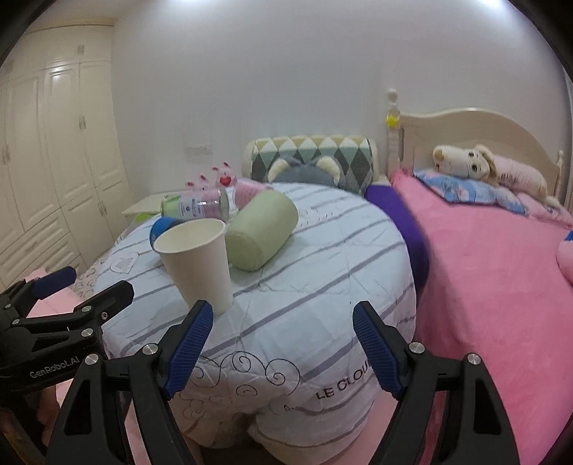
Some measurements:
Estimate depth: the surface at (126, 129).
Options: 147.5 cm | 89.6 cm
147.5 cm
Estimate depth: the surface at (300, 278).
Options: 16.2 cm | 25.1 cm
25.1 cm
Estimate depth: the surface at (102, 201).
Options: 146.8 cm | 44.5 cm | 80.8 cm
146.8 cm
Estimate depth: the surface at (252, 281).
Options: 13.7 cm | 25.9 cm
25.9 cm
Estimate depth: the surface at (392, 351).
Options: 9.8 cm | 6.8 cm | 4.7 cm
6.8 cm
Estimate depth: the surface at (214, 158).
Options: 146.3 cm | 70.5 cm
146.3 cm
